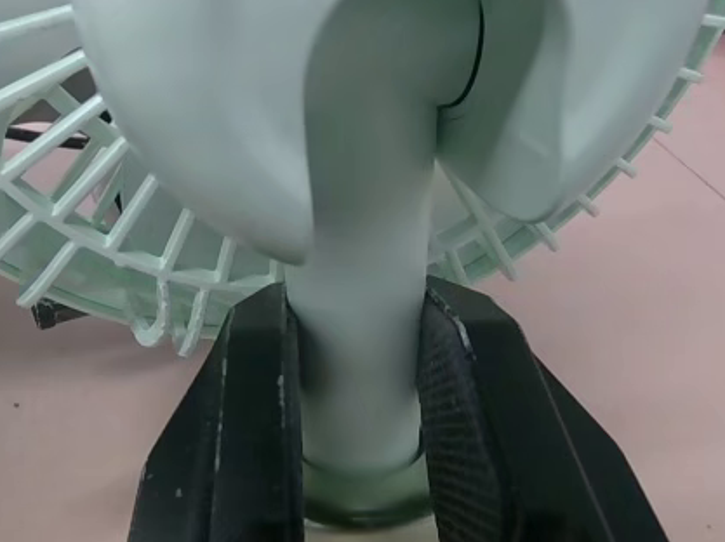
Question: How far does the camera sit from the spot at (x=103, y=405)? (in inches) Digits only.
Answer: 9.1

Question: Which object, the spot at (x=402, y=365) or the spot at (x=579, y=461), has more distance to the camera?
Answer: spot at (x=402, y=365)

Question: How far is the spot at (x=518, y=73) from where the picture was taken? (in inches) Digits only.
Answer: 2.4

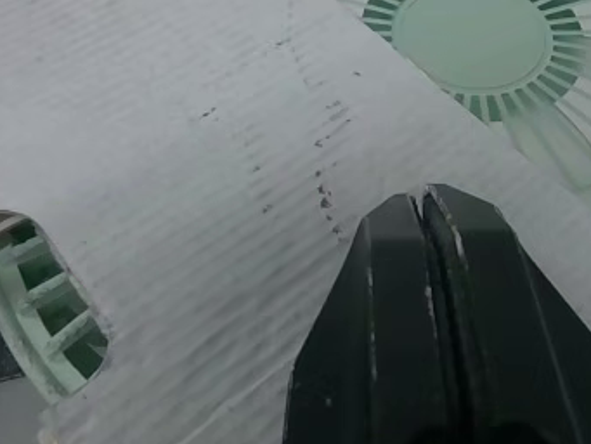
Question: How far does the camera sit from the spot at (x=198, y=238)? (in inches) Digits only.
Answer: 4.1

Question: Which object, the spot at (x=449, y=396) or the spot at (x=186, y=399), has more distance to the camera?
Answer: spot at (x=186, y=399)

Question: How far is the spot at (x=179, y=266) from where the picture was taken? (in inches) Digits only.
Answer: 4.0

